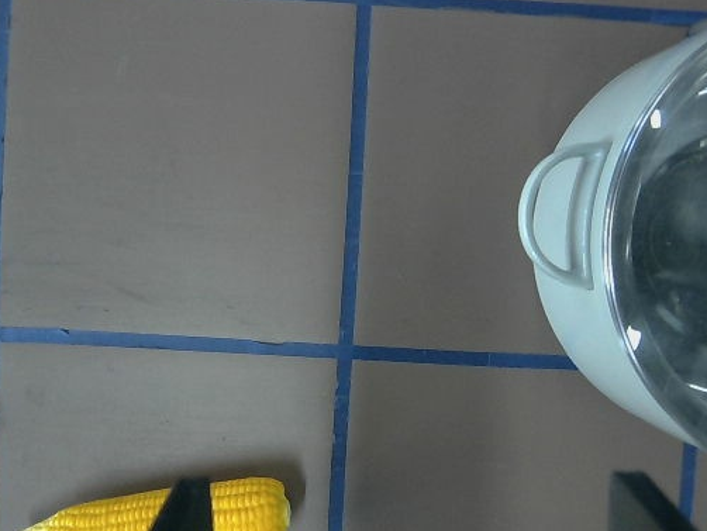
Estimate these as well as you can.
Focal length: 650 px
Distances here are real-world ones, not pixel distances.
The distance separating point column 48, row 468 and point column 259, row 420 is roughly 14.9 centimetres.
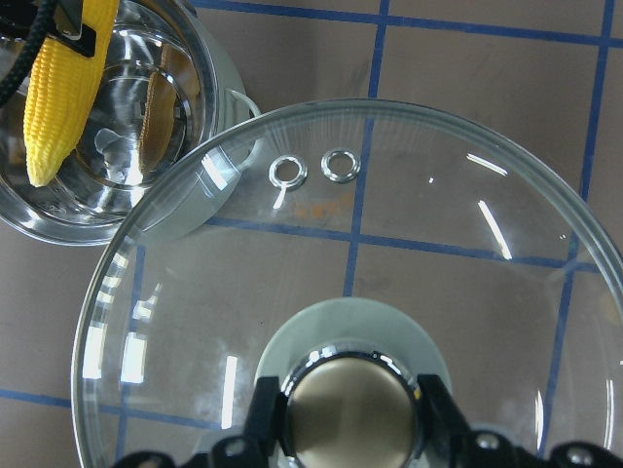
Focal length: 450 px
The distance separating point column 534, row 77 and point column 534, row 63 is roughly 1.4 centimetres.
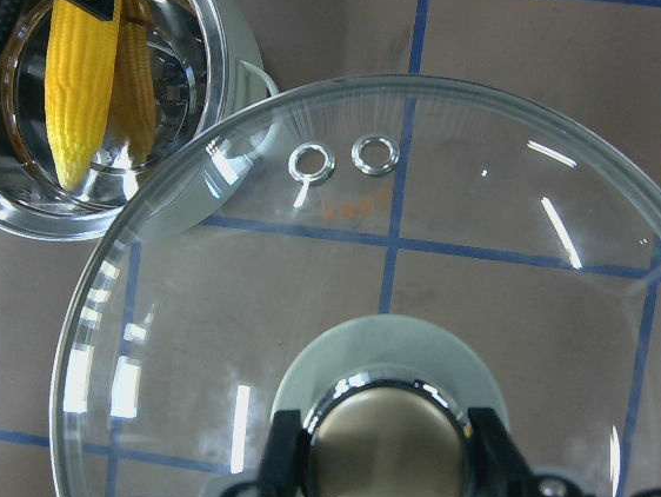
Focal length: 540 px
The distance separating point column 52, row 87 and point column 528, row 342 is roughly 44.9 centimetres.
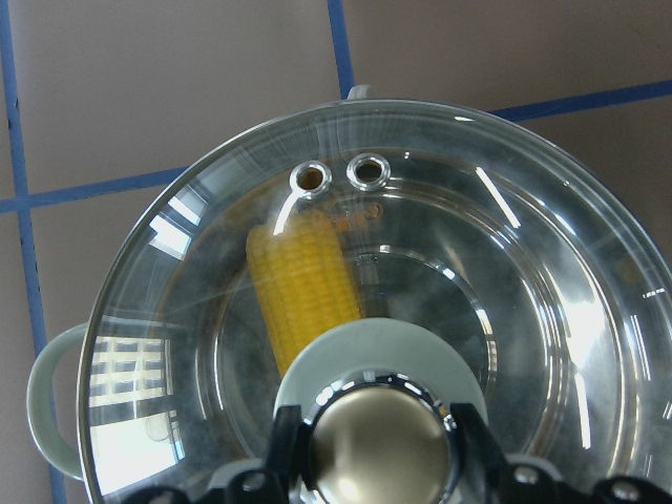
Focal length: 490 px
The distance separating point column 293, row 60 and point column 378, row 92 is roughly 6.4 centimetres.
